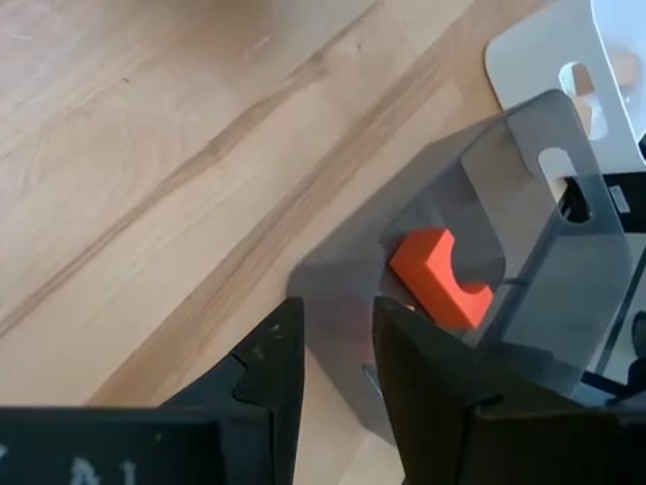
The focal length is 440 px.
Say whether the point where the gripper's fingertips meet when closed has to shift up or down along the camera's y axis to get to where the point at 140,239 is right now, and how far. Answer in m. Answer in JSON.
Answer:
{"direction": "up", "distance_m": 0.022}

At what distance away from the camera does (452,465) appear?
6.4 centimetres

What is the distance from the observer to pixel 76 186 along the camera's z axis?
172 millimetres

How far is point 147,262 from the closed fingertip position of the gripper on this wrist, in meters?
0.112

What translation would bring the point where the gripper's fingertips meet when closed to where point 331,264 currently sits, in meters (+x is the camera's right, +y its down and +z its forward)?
(0.001, -0.009, 0.101)

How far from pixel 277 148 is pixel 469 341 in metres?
0.188

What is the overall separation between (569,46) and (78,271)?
12.49 inches

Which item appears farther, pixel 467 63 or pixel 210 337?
pixel 467 63

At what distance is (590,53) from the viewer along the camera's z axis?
11.22 inches

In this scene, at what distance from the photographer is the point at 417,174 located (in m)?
0.270

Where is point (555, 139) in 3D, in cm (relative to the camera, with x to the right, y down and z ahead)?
(13.7, -6.1, 26.8)

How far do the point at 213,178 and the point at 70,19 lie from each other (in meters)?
0.089

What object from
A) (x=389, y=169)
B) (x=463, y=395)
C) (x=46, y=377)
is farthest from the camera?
(x=389, y=169)

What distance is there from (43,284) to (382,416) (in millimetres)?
183

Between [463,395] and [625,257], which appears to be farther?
[625,257]

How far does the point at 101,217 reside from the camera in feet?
0.580

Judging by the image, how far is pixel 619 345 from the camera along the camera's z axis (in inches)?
82.65

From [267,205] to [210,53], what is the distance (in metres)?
0.080

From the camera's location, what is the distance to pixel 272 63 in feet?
0.766

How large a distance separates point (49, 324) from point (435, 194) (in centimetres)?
23.8

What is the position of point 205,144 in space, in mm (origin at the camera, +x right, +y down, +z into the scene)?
(-57, -47, 208)

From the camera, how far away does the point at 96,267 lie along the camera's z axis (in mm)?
174

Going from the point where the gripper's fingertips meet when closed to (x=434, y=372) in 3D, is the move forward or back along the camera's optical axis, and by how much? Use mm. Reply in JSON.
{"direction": "back", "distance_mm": 41}

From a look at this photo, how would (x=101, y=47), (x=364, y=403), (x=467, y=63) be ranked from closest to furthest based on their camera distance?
(x=101, y=47)
(x=364, y=403)
(x=467, y=63)

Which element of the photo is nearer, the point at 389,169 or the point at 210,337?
the point at 210,337

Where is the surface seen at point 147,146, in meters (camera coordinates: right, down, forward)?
(-0.079, -0.043, 0.191)

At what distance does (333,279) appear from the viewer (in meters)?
0.209
